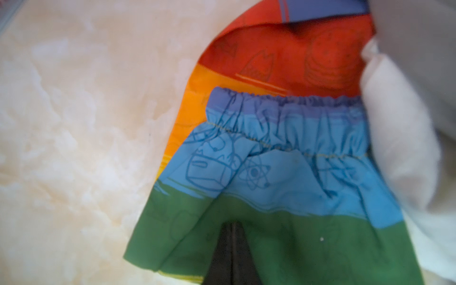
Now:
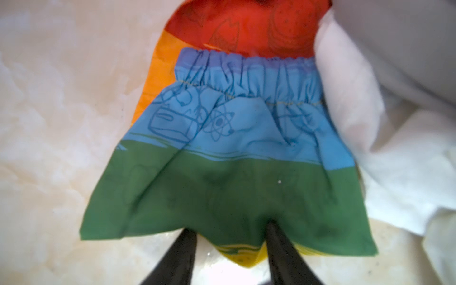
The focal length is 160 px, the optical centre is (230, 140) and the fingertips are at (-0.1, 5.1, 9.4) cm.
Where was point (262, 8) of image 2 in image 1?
[298, 40]
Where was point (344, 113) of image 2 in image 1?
[395, 159]
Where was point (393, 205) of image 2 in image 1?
[443, 254]
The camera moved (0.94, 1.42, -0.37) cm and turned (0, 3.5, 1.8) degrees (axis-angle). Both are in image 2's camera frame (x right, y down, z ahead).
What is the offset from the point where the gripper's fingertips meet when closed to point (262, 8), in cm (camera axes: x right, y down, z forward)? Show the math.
In image 1: (298, 40)
Lens distortion: small, but non-square pixels can throw off triangulation
Estimated depth ≈ 9.9 cm
Right of the camera ≈ 1.9 cm
Down from the camera ≈ -7.6 cm
Offset = (right, down, depth) − fingertips = (1.9, -7.6, 9.9) − (-0.1, 5.1, 9.4) = (2.0, -12.7, 0.5) cm
Between the fingers? no
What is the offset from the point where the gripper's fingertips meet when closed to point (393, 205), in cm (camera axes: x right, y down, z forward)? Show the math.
In image 1: (443, 254)
Lens distortion: small
With the camera's turn undone = (443, 254) rotated by (0, -3.5, -1.8) degrees = (421, 239)
Disparity in y = 239 − 205 = 34 px
Pixels from centre = 239 − 140 = 99 px
Depth = (focal length × move down − pixels from centre × move ahead) / disparity = (160 × 1.42 − 99 × (-0.37)) / 34 = (227.2 − (-36.63)) / 34 = 263.83 / 34 = 7.8 cm
Right of the camera ≈ 7.9 cm
Down from the camera ≈ 2.9 cm
Offset = (right, down, depth) − fingertips = (7.9, 2.9, 7.8) − (-0.1, 5.1, 9.4) = (8.0, -2.2, -1.6) cm
Between the fingers? no
